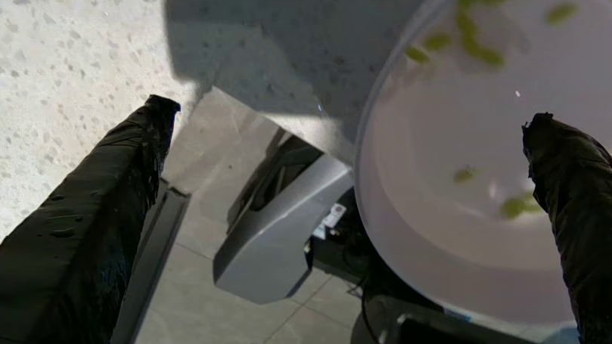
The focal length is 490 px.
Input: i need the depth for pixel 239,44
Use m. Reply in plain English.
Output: It's 0.162 metres away.
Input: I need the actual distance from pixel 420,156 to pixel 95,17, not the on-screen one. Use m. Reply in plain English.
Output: I'd say 0.119 metres.
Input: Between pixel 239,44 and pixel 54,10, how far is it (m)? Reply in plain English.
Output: It's about 0.061 metres.
